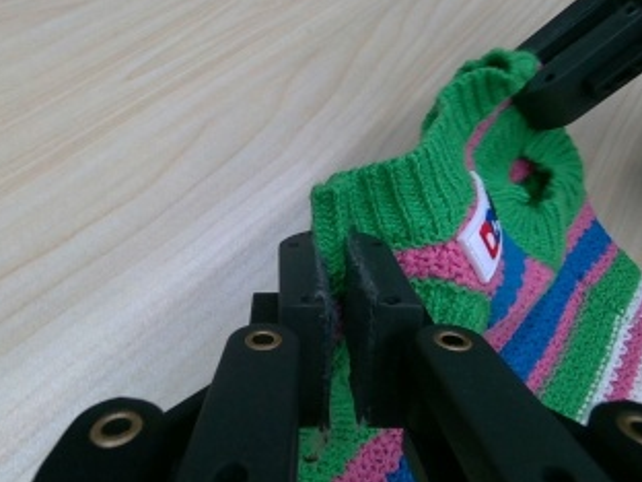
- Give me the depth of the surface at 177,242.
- It's 17.1 centimetres away.
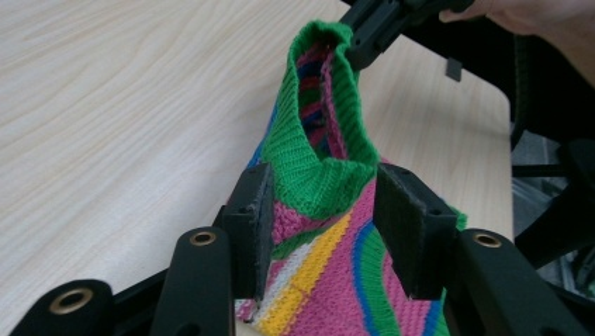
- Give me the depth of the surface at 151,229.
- It's 18.1 centimetres away.
